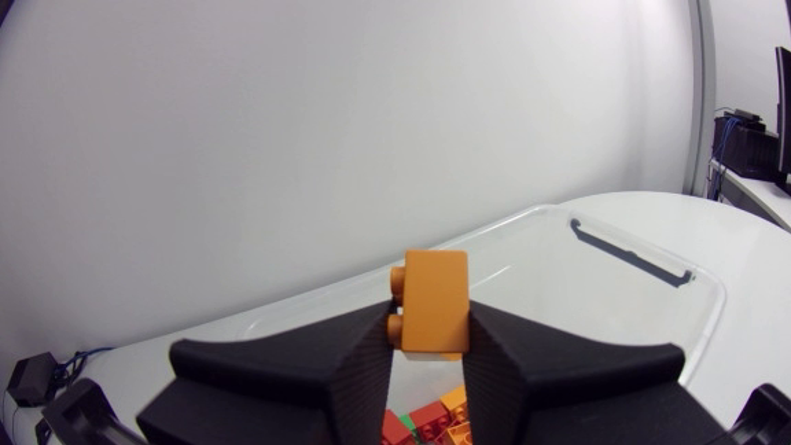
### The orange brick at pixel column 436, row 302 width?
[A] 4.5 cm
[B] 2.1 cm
[B] 2.1 cm

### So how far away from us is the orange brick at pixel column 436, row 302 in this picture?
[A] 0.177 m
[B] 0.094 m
[B] 0.094 m

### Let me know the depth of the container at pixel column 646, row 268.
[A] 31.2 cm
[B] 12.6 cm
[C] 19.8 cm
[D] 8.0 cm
[C] 19.8 cm

